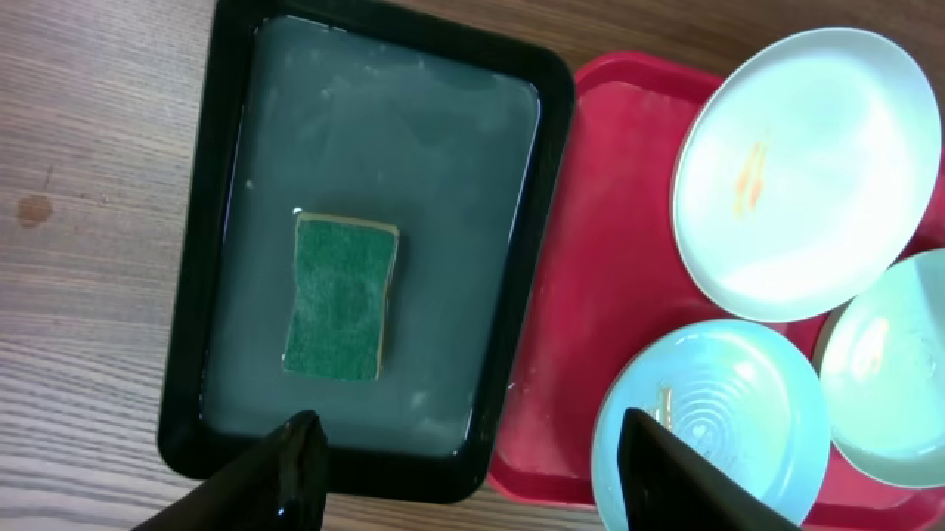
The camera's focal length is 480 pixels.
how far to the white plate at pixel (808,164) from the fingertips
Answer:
About 33.7 centimeters
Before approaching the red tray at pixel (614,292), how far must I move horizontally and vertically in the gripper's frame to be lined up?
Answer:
9.6 centimeters right, then 8.7 centimeters down
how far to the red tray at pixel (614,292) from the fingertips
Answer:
About 25.0 centimeters
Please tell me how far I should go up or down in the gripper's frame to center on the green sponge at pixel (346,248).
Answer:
3.5 centimeters down
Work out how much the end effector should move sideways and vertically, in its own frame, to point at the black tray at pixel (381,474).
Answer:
5.9 centimeters left, then 18.6 centimeters down
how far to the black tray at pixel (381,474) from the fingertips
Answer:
About 24.6 centimeters
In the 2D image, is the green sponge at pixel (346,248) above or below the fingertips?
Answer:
Above
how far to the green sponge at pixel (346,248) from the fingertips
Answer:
About 18.8 centimeters
